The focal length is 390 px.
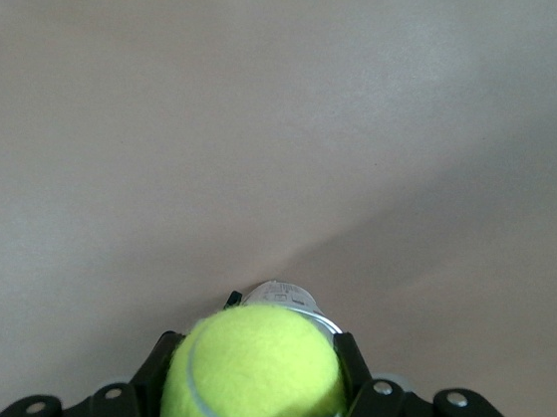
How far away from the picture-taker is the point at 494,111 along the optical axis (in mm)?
366

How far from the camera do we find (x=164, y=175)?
359 millimetres

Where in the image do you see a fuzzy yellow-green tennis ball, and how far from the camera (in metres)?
[253, 386], 0.110 metres

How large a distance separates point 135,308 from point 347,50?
315 mm

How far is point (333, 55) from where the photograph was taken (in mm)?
356

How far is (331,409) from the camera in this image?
11.3 centimetres

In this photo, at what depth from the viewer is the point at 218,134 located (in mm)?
358

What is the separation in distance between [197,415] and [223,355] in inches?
0.71

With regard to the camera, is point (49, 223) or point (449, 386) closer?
point (49, 223)

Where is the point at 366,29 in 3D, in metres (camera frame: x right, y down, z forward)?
(0.082, -0.167, 0.356)

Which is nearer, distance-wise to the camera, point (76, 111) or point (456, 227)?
point (76, 111)

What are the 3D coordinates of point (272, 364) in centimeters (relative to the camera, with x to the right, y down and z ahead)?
(-0.2, 4.7, 11.5)

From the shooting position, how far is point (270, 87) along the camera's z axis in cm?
35.6

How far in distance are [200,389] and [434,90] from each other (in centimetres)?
34.6

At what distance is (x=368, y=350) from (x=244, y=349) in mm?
296

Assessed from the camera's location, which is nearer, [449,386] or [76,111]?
[76,111]

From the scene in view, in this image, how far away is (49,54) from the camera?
34.6 centimetres

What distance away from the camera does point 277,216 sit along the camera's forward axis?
366 millimetres
